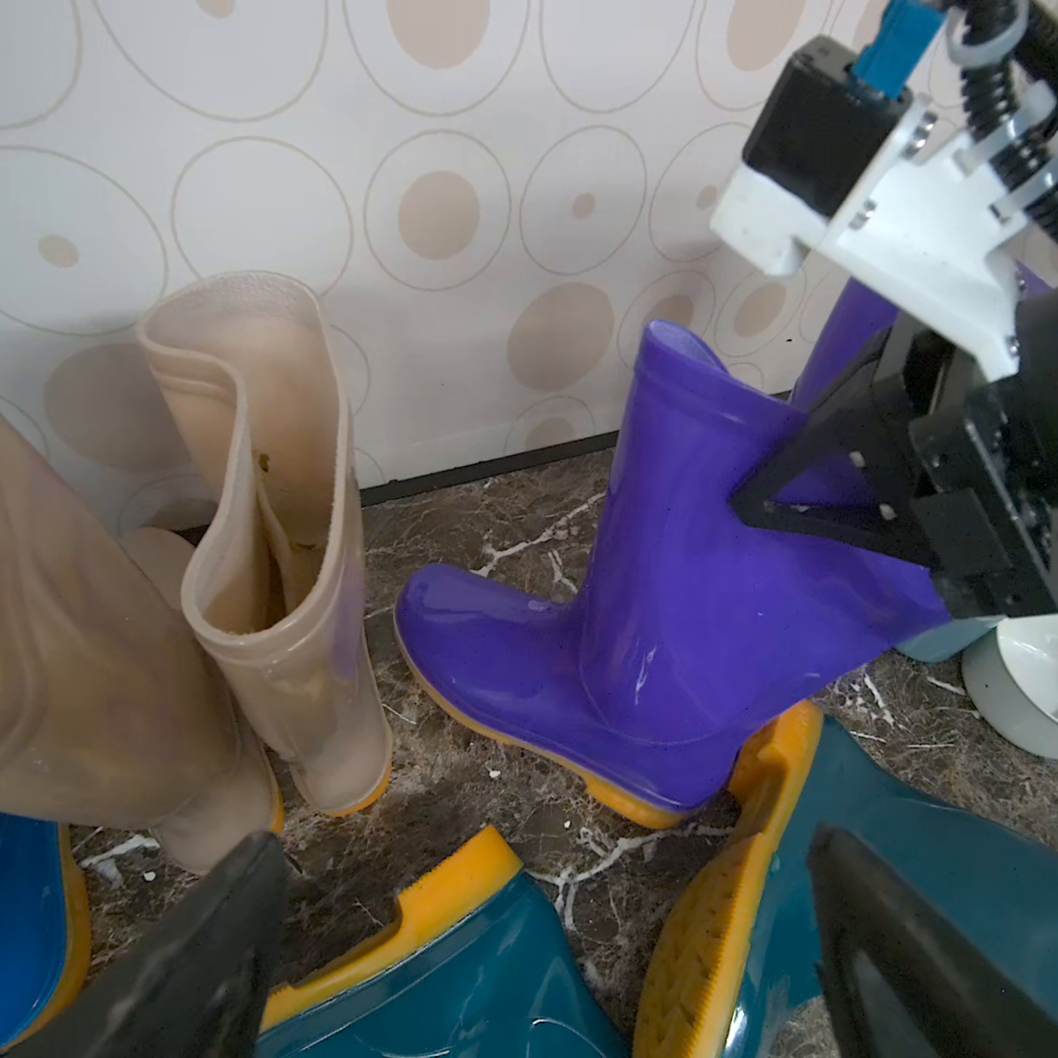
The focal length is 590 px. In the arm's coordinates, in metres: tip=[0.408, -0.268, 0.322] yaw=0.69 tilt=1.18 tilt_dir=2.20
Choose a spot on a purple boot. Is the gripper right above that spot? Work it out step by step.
Purple boot: pixel (719, 619)
Where the gripper would land: (476, 996)
Gap right in the image ≈ 0.096 m
Gap up in the image ≈ 0.121 m
Image right, in the arm's axes = (cos(yaw), sin(yaw)) = (cos(0.69), sin(0.69)) = (0.771, 0.637)
Image up, in the arm's axes = (-sin(yaw), cos(yaw)) = (-0.637, 0.771)
Move = gap right * image right + gap up * image up = 0.096 * (0.771, 0.637) + 0.121 * (-0.637, 0.771) = (-0.003, 0.154) m
Target = tip + move = (0.408, -0.268) + (-0.003, 0.154) = (0.405, -0.114) m
Length of the move = sqrt((-0.003)^2 + 0.154^2) = 0.154 m
Lined up (within 0.02 m)? 0.154 >= 0.02, so no
